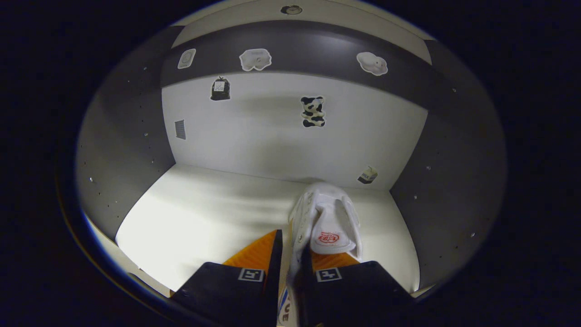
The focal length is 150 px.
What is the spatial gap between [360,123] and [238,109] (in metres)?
0.187

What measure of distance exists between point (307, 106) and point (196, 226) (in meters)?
0.250

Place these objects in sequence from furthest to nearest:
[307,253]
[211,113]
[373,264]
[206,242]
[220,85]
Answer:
[211,113]
[220,85]
[206,242]
[307,253]
[373,264]

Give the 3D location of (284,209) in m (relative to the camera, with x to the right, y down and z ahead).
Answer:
(-0.011, 0.073, 0.215)

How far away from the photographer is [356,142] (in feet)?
0.699

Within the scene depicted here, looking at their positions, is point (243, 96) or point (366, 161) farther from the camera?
point (366, 161)

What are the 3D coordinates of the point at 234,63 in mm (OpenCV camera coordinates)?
(-83, -171, 148)

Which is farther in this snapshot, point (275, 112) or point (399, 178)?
point (399, 178)

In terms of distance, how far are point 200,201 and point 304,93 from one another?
0.807 feet

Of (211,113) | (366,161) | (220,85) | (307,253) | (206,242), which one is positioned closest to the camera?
(307,253)

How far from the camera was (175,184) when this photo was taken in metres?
0.220

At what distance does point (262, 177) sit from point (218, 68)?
0.769 ft

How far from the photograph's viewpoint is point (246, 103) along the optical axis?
0.189m

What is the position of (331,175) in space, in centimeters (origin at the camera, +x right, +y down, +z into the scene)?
(7.2, 1.7, 25.6)

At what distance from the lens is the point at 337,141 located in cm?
21.6

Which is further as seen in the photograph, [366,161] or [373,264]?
[366,161]

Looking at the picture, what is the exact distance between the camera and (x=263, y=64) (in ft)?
0.496

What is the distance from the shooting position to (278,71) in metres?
0.158

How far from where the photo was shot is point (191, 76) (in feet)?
0.503

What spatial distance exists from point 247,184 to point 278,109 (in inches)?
6.12

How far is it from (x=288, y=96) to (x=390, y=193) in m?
0.293

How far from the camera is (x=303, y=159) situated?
24.1 centimetres

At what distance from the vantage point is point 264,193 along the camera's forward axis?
0.785 ft
